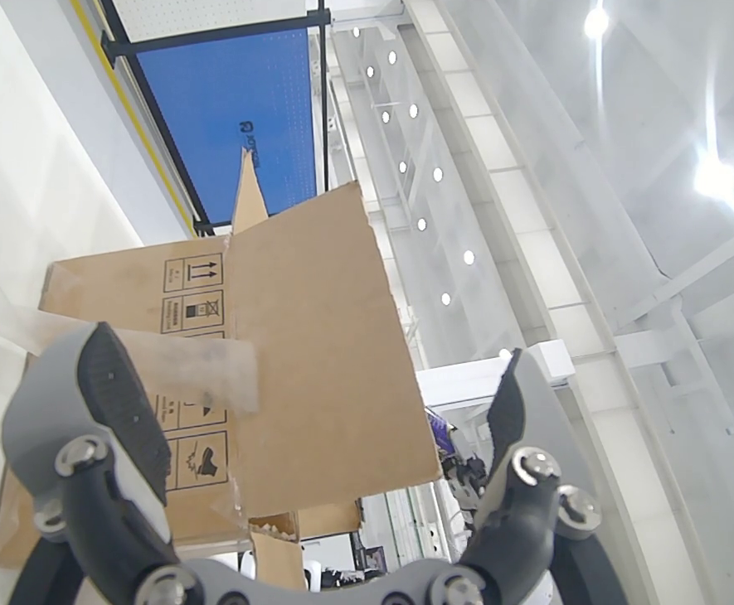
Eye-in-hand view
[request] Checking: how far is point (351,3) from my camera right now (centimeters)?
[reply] Estimated at 666.4cm.
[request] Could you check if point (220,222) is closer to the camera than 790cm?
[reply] yes
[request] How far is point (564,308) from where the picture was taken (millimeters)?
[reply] Roughly 5054mm from the viewpoint.
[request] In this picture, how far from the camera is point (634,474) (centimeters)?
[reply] Around 453.5cm.
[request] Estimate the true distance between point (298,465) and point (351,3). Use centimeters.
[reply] It's about 814.9cm.
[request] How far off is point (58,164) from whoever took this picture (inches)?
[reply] Around 13.8in.
